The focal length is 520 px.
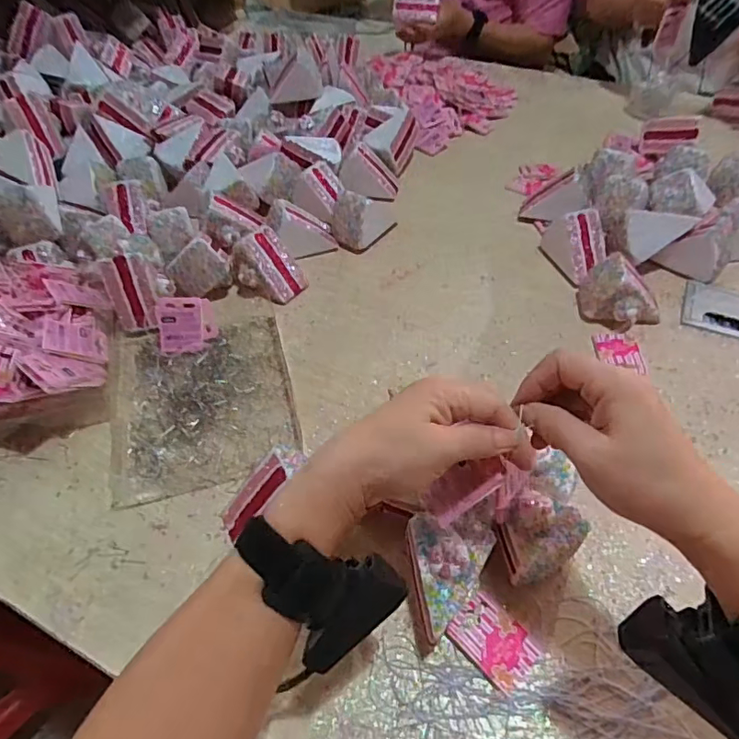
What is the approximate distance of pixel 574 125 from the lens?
88.8cm

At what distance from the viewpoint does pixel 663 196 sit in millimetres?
663

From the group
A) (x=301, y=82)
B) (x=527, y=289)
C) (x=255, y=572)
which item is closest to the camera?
(x=255, y=572)

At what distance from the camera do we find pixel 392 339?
0.59 m

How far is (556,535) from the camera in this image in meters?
0.39

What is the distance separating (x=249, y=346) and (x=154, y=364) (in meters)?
0.10

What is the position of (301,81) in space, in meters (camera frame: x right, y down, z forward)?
(-0.103, -0.441, 0.795)

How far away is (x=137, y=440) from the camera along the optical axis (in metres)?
0.50

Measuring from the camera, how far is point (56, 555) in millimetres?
441

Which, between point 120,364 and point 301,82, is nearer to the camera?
point 120,364

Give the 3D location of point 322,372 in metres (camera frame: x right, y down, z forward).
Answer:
(-0.051, 0.003, 0.558)

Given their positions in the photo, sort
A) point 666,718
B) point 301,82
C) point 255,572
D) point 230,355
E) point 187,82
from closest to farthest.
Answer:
point 255,572, point 666,718, point 230,355, point 301,82, point 187,82

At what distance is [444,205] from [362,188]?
120 millimetres

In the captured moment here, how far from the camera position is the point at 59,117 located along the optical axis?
2.364ft

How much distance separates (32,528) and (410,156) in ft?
2.25

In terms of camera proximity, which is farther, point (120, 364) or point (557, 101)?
point (557, 101)

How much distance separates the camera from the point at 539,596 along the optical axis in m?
0.41

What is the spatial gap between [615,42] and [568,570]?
1.05 meters

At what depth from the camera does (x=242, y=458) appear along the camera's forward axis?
498 millimetres

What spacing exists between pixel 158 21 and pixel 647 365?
1069 mm

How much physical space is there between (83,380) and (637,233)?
61.8 centimetres

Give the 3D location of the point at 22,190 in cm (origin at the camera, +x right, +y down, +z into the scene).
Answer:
(-39.2, -20.2, 58.7)

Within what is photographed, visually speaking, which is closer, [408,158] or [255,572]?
[255,572]
